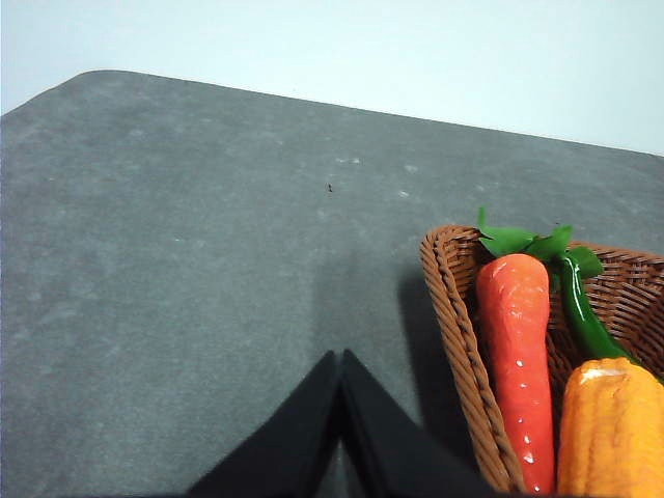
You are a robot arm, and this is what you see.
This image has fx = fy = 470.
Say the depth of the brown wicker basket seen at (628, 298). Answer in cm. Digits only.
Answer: 32.8
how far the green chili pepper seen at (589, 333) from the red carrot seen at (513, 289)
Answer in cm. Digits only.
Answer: 6.1
